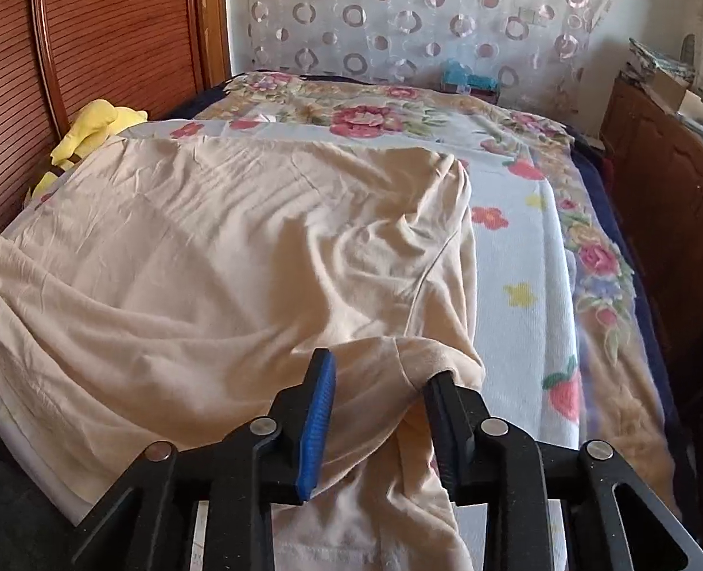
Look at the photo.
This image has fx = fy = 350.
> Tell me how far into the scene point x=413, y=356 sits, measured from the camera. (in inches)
approximately 4.5 in
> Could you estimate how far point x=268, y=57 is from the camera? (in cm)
approximately 190.3 cm
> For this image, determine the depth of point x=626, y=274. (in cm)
approximately 65.2 cm
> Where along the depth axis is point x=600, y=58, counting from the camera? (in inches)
approximately 51.4 in
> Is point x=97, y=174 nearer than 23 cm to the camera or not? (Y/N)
N
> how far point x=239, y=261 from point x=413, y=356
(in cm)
approximately 17.9 cm
